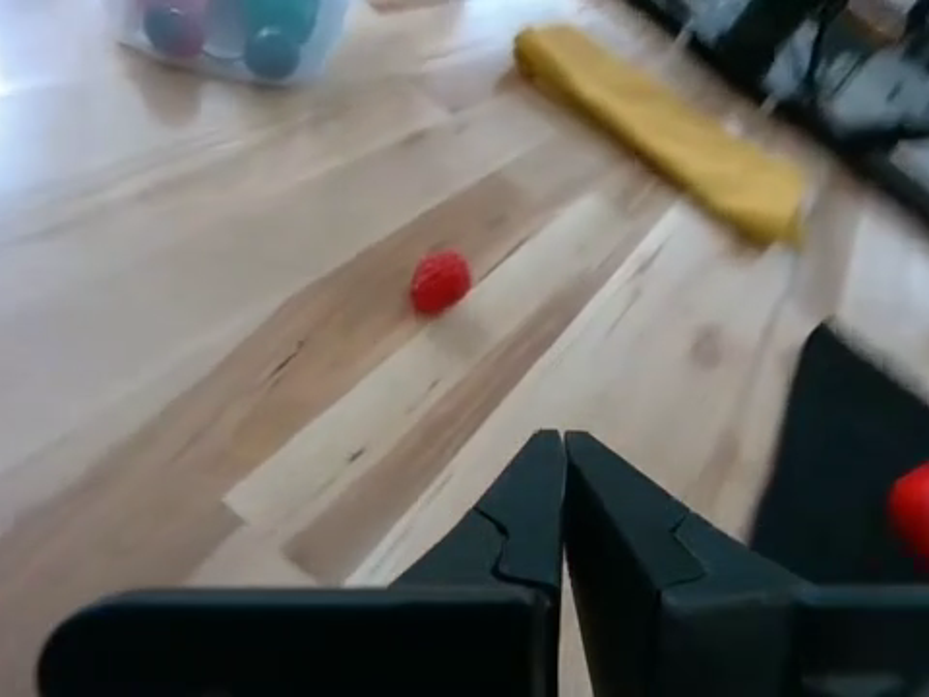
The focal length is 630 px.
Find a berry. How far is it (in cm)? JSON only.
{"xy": [440, 285], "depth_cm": 25.6}
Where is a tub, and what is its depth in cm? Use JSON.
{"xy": [240, 31], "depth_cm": 28.1}
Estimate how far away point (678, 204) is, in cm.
41.9
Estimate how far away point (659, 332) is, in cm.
32.4
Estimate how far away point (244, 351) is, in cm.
21.7
